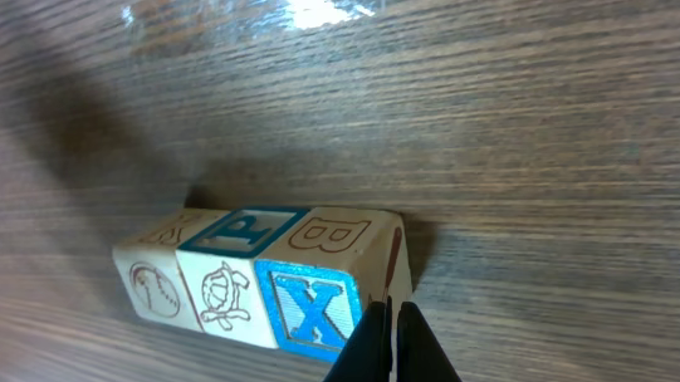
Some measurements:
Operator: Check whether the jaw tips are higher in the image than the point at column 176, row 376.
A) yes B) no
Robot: A
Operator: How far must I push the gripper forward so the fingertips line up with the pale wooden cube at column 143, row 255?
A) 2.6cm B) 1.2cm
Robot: A
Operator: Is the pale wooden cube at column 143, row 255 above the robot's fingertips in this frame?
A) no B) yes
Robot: B
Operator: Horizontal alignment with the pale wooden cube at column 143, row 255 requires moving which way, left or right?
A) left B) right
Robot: A
